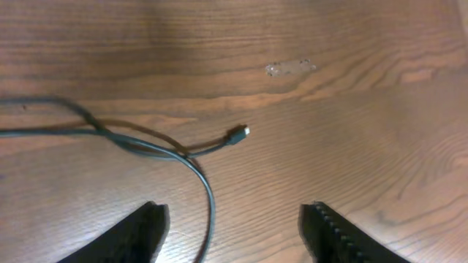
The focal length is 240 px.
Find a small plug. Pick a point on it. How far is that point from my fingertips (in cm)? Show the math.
Where the fingertips would meet: at (233, 215), depth ≈ 9.5 cm
Small plug: at (238, 134), depth ≈ 26.4 cm
Forward = object depth − fingertip depth = 26.4 − 9.5 = 16.9 cm
Right of the fingertips ≈ 0.3 cm
Down from the fingertips ≈ -3.1 cm
Total distance = √(forward² + right² + down²) = √(16.9² + 0.3² + (-3.1)²) = 17.2 cm
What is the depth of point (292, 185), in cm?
29.0
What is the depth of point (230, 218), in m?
0.253
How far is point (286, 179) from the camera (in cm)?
28.7
